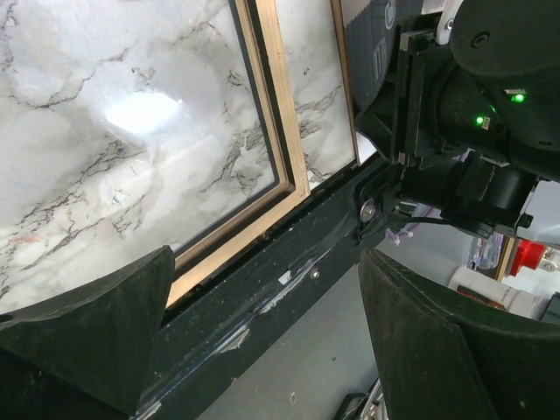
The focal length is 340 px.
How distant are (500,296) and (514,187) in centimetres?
49.3

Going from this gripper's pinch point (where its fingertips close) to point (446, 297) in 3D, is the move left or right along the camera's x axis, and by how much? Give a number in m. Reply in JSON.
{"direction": "right", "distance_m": 0.049}

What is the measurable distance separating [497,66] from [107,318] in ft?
0.469

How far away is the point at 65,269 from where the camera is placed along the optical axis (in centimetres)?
19.8

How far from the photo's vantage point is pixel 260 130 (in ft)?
0.857

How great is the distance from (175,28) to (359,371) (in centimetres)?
58.2

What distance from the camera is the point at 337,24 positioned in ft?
0.892

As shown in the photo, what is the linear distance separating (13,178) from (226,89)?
13.1cm

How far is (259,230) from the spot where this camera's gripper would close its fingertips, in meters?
0.124

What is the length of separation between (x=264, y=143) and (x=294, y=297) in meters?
0.178

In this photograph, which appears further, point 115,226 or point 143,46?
point 115,226

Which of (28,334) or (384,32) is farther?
(384,32)

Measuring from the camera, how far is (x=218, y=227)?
0.264 m

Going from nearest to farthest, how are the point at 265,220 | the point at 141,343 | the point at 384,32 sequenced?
the point at 141,343, the point at 265,220, the point at 384,32

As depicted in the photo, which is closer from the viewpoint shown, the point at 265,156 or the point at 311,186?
the point at 265,156

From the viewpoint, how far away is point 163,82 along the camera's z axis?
19.9 cm

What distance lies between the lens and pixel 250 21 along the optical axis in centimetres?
21.4

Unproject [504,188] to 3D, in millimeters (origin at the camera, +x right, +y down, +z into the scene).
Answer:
(217, -25, 331)

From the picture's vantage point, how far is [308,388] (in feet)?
1.562

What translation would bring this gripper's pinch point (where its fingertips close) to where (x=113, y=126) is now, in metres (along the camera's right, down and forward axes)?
(-0.087, -0.067, 0.040)

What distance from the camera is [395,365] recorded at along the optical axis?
103 millimetres

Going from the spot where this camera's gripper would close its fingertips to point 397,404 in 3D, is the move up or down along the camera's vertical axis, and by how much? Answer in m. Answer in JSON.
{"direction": "down", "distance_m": 0.038}

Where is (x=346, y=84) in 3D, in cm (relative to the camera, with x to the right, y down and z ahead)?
(5.7, -11.6, 30.6)

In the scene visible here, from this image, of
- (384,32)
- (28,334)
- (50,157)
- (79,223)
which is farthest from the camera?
(384,32)

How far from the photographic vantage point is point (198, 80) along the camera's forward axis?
0.699 ft

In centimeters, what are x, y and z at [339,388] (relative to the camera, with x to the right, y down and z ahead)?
(9.2, 28.3, 55.5)

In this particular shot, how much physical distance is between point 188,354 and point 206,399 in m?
0.066
